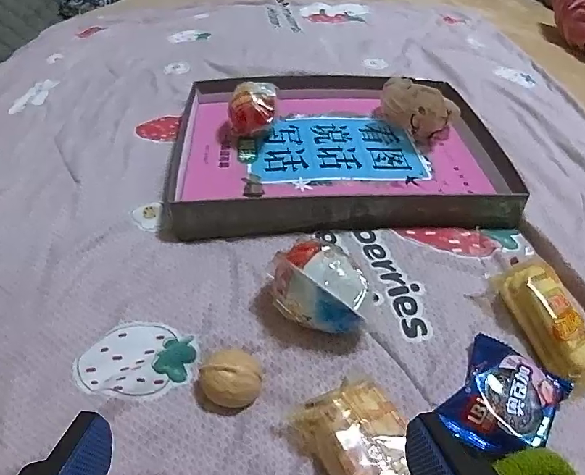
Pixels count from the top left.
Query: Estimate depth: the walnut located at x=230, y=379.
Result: 23 centimetres
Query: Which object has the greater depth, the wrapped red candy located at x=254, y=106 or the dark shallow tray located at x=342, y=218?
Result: the wrapped red candy
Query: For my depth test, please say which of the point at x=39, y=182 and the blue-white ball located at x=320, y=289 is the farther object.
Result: the point at x=39, y=182
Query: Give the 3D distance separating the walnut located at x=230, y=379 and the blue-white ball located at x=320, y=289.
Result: 7 centimetres
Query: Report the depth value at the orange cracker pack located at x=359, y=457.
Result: 19 centimetres
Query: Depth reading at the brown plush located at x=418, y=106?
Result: 43 centimetres
